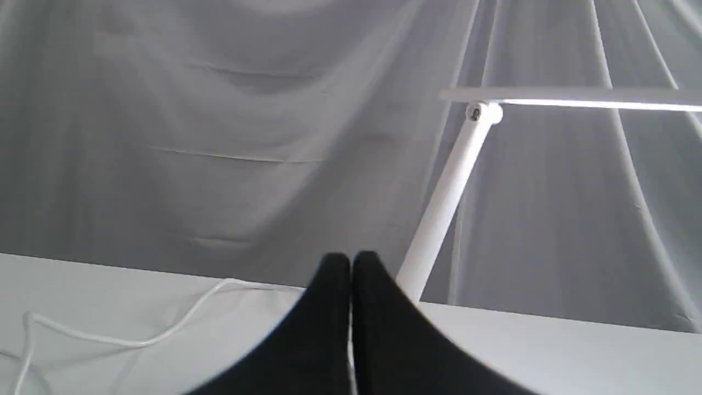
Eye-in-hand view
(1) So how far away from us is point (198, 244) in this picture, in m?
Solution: Roughly 1.495 metres from the viewpoint.
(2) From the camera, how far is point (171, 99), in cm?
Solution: It's about 144.6 centimetres away.
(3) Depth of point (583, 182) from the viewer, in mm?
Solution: The camera is 1469 millimetres from point (583, 182).
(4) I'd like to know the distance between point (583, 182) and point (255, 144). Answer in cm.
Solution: It's about 97.7 centimetres.
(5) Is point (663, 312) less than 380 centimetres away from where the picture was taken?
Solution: Yes.
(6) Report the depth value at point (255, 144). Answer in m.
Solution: Estimated at 1.467 metres.
